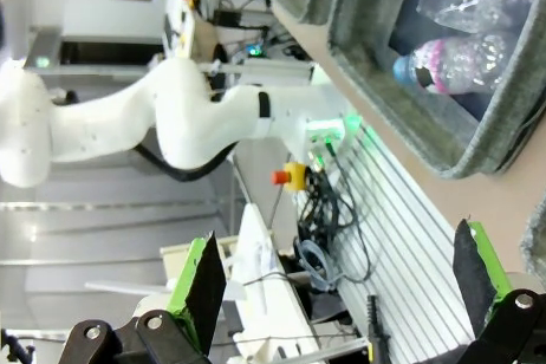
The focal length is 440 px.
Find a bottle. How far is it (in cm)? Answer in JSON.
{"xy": [453, 64], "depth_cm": 39.8}
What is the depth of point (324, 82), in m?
1.001
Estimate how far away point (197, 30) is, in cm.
231.7
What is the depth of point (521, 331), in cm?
8.3
